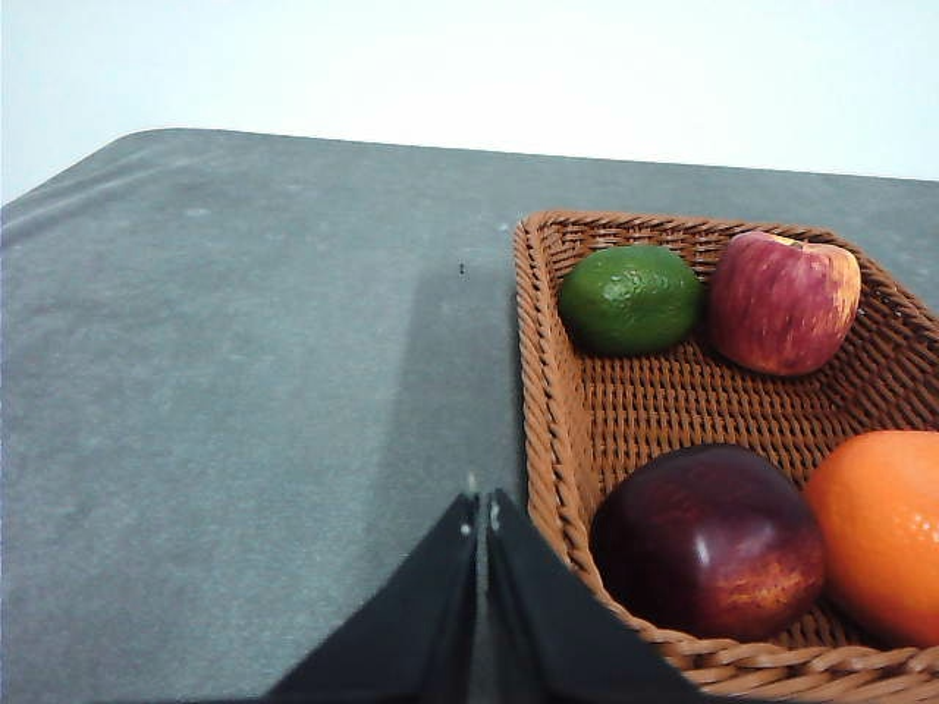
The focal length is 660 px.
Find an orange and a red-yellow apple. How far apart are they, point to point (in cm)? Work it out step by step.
Orange: at (879, 533), depth ~ 20.4 cm
Red-yellow apple: at (782, 301), depth ~ 32.0 cm
Offset across the image ~ 8.2 cm
Depth offset = 32.0 - 20.4 = 11.6 cm
Distance = sqrt(offset across the image**2 + depth offset**2) = sqrt(8.2**2 + 11.6**2) = 14.2 cm
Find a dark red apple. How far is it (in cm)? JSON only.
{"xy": [712, 541], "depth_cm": 18.9}
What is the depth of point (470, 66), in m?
0.68
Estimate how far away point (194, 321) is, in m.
0.39
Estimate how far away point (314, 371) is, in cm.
35.3
